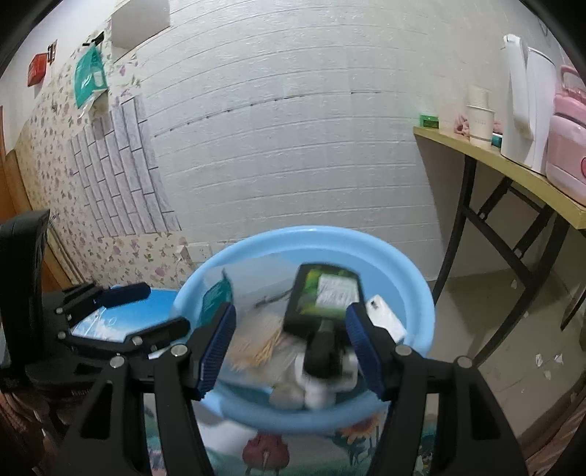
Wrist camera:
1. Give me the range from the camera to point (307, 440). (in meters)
0.154m
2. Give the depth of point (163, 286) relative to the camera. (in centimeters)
106.8cm
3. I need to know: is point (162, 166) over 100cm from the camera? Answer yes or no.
No
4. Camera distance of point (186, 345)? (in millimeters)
75mm
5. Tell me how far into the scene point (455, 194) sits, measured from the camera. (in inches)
24.9in
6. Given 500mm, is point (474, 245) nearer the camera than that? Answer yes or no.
No
